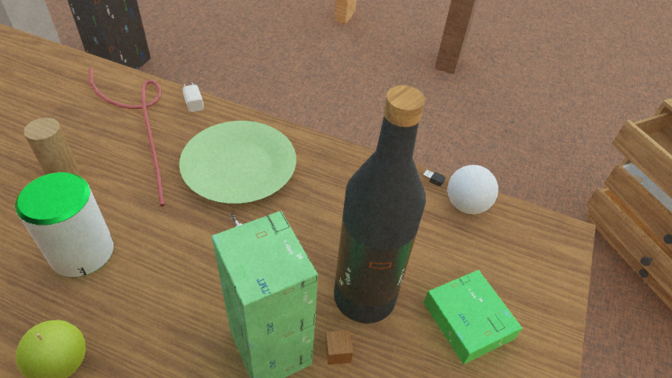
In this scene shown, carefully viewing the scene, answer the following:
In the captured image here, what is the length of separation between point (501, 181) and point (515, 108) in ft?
1.448

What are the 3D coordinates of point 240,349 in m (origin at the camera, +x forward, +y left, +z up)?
(0.539, 0.098, -0.166)

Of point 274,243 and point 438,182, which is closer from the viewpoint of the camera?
point 274,243

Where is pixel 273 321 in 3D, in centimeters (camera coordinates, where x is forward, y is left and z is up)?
(44.9, 5.4, -11.4)

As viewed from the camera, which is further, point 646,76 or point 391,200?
point 646,76

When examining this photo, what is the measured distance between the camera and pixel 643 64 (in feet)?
7.988

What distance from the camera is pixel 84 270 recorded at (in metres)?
0.609

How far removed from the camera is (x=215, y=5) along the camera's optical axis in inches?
99.94

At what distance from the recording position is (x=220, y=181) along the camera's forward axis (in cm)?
72.6

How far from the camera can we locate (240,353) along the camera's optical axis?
1.852 ft

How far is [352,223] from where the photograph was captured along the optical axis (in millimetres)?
484

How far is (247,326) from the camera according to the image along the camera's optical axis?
1.418 feet

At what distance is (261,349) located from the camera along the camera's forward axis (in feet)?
1.567

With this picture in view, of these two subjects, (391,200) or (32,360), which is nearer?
(391,200)

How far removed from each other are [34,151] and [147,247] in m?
0.191

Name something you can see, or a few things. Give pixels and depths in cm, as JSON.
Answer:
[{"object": "ball", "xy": [472, 189], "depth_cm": 67.4}, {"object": "can", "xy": [65, 223], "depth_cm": 54.7}, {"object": "cube", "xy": [338, 347], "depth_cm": 55.3}, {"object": "box", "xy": [472, 316], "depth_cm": 58.5}]

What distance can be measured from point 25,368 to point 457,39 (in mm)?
2011

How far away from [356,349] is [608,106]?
80.71 inches
